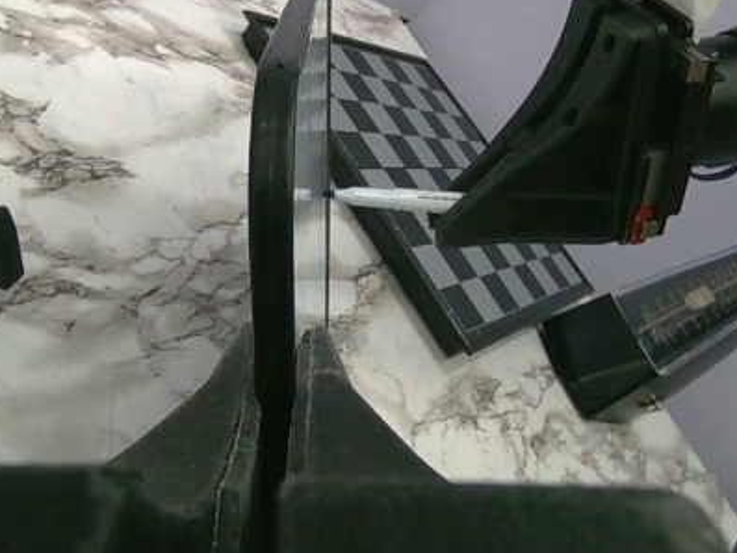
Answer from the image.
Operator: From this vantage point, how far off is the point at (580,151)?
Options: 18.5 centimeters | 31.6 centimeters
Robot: 31.6 centimeters
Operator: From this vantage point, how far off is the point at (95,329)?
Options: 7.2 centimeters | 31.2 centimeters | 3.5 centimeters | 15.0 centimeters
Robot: 31.2 centimeters
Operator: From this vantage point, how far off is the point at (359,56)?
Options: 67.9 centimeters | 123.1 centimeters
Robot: 67.9 centimeters
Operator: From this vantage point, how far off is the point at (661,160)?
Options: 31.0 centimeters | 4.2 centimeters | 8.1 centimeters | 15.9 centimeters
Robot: 31.0 centimeters
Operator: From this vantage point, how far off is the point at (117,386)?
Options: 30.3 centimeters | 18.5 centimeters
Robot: 30.3 centimeters
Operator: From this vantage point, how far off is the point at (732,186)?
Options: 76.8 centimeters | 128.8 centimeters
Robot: 76.8 centimeters
